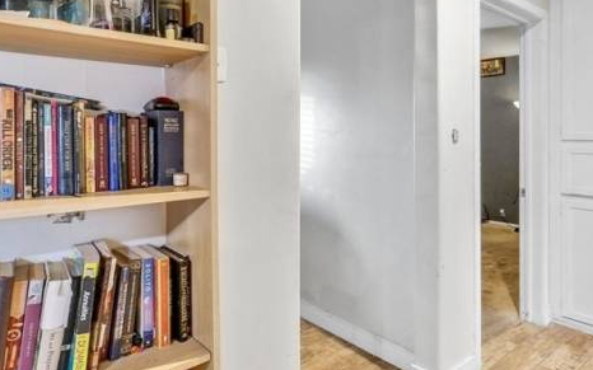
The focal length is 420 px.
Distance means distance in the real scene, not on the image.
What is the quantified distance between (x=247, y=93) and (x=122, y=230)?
519 millimetres

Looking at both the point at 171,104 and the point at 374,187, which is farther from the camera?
the point at 374,187

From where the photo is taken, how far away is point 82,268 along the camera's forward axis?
94 cm

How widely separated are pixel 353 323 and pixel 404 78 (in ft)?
4.93

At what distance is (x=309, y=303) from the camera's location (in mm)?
2963

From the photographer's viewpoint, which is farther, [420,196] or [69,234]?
[420,196]

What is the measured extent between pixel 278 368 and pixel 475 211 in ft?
4.26

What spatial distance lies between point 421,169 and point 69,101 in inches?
60.1

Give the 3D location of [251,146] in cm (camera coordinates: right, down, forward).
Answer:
(-13, -12, 132)

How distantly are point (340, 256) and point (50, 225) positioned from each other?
189 centimetres

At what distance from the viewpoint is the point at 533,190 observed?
2666mm

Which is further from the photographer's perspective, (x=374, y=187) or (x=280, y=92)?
(x=374, y=187)

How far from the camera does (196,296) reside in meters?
1.08

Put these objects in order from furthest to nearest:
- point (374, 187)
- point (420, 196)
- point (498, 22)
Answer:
point (498, 22)
point (374, 187)
point (420, 196)

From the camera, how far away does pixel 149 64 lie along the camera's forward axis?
44.3 inches

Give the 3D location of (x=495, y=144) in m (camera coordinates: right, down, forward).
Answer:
(2.84, -0.59, 5.71)

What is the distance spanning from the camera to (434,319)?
2.03m

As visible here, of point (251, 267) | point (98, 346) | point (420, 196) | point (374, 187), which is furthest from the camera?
point (374, 187)

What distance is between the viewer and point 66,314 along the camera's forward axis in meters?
0.92

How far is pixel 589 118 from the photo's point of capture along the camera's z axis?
7.94ft

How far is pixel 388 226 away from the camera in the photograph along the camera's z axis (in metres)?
2.36

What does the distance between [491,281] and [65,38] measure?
3.68 meters

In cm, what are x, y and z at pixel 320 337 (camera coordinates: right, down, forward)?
(16, 94, 274)
